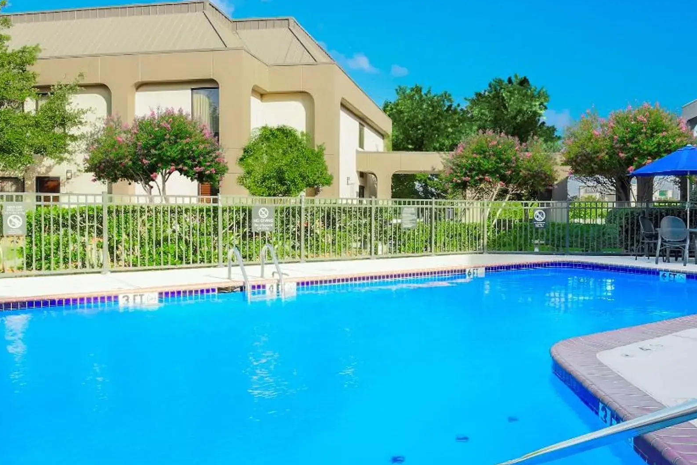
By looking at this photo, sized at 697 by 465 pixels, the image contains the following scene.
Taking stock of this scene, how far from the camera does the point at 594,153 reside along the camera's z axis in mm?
20770

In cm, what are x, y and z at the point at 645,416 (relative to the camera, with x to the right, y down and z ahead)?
(90, 55, 197)

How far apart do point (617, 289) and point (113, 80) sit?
24.2 m

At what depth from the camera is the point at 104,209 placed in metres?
11.9

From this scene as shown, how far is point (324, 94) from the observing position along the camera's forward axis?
98.7 ft

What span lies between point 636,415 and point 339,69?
2821cm

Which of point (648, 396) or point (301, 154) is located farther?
point (301, 154)

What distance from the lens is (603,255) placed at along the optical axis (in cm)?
1561

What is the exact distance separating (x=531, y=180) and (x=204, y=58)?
1453cm

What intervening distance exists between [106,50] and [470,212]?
22.2 m

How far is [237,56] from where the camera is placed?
2772 cm

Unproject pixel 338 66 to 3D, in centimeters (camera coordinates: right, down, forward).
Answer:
(-45, -758, 3044)

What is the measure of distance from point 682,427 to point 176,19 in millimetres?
32372

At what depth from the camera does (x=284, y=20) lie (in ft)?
111

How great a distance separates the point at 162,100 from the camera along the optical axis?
29.2 metres

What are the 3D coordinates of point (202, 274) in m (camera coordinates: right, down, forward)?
(-2.67, 0.76, 12.36)

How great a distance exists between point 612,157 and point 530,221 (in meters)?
5.84

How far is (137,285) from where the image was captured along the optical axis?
414 inches

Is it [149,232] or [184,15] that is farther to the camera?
[184,15]

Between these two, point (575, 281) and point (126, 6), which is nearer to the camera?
point (575, 281)

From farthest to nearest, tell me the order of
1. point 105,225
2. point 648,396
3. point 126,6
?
point 126,6 → point 105,225 → point 648,396

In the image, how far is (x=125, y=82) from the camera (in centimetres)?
2886

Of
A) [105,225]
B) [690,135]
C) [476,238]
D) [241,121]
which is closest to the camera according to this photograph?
[105,225]
